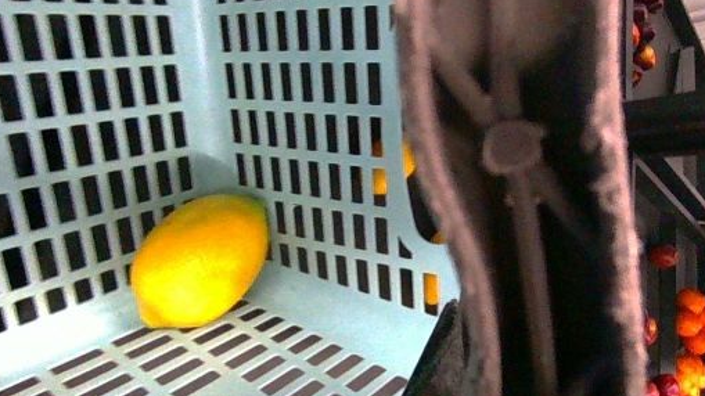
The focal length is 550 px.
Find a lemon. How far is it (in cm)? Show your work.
Location: (201, 259)
Edge pixels: (133, 260), (265, 260)
Size in pixels = 265 - 133 = 132 px
True size ≈ 7.0 cm
Depth = focal length × true size / size in pixels = 550 × 7.0 / 132 = 29.2 cm
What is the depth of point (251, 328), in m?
0.313
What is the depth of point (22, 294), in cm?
27.2
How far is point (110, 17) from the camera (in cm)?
28.1
